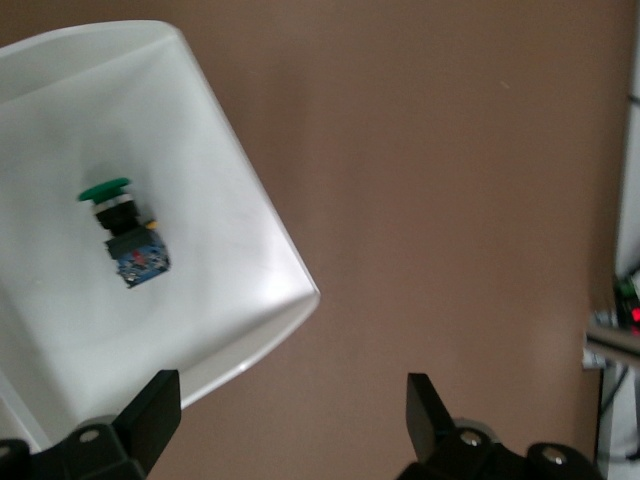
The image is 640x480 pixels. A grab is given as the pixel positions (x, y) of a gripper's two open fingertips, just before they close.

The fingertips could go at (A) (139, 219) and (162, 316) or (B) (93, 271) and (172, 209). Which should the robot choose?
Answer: B

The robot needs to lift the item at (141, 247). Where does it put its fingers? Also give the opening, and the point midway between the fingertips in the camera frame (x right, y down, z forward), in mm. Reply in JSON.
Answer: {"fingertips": [[101, 259], [145, 194]], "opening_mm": 63, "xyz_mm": [-160, -12, 310]}

